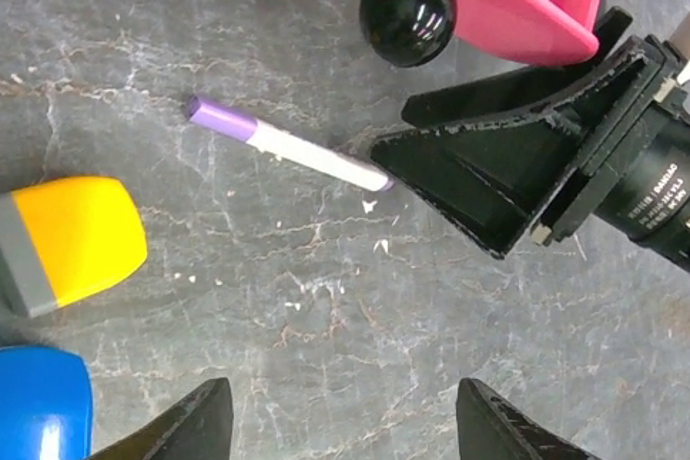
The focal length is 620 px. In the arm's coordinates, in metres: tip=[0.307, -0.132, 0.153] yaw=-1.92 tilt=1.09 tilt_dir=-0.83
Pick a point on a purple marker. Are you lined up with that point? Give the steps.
Purple marker: pixel (218, 117)
Going straight down, the gripper lands at: (116, 365)
Offset right in the image ≈ 0.041 m
Offset up in the image ≈ 0.110 m
Image right, in the arm's axes = (cos(yaw), sin(yaw)) = (cos(-1.92), sin(-1.92)) = (-0.342, -0.940)
Image up, in the arm's axes = (-sin(yaw), cos(yaw)) = (0.940, -0.342)
Move = offset right * image right + offset up * image up = 0.041 * (-0.342, -0.940) + 0.110 * (0.940, -0.342) = (0.089, -0.076) m
Goal = tip + move = (0.307, -0.132) + (0.089, -0.076) = (0.396, -0.208) m
Distance to move = sqrt(0.089^2 + (-0.076)^2) = 0.117 m
Lined up (within 0.02 m)? 0.117 >= 0.02, so no
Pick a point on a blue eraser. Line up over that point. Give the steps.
Blue eraser: pixel (24, 406)
Going straight down, the gripper lands at: (116, 365)
Offset right in the image ≈ -0.039 m
Offset up in the image ≈ -0.012 m
Image right, in the arm's axes = (cos(yaw), sin(yaw)) = (cos(-1.92), sin(-1.92)) = (-0.342, -0.940)
Image up, in the arm's axes = (-sin(yaw), cos(yaw)) = (0.940, -0.342)
Move = offset right * image right + offset up * image up = -0.039 * (-0.342, -0.940) + (-0.012) * (0.940, -0.342) = (0.002, 0.041) m
Goal = tip + move = (0.307, -0.132) + (0.002, 0.041) = (0.309, -0.091) m
Distance to move = sqrt(0.002^2 + 0.041^2) = 0.041 m
Lined up to begin with (within 0.02 m)? 0.041 >= 0.02, so no
